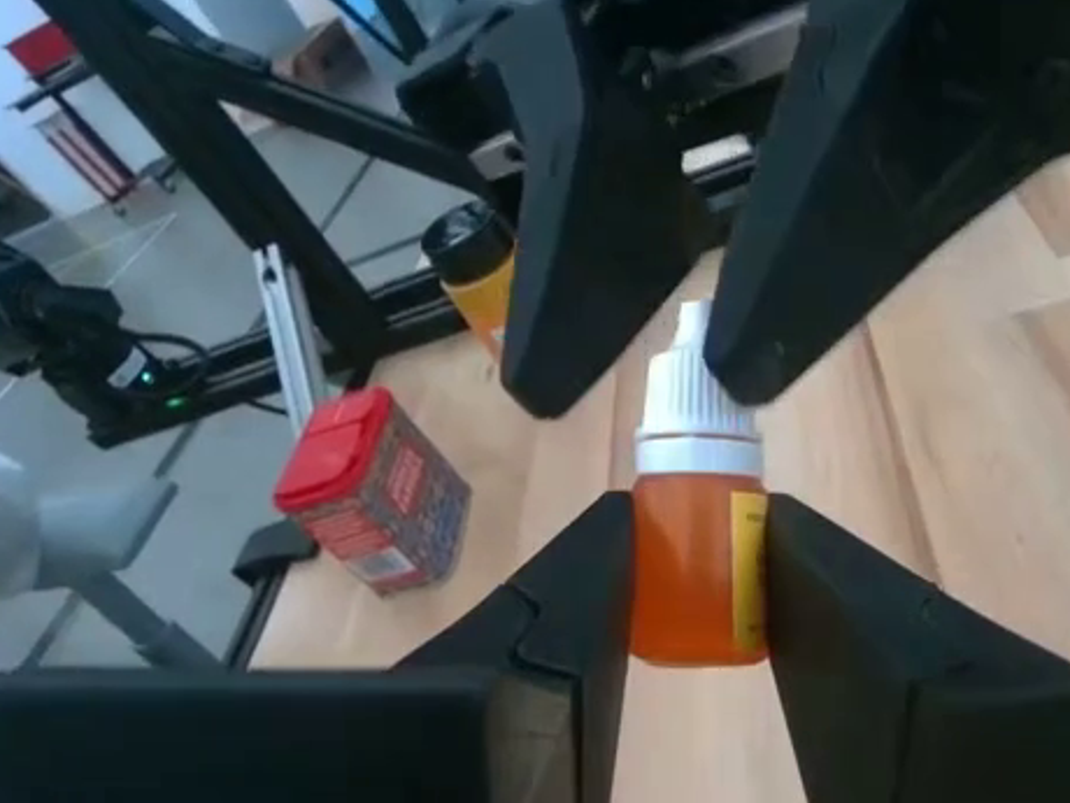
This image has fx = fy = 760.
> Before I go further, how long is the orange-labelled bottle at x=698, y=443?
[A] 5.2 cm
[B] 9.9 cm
A
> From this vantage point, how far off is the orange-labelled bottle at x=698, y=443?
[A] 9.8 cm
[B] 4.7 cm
A
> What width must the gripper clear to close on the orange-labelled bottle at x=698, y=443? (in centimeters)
1.6 cm.
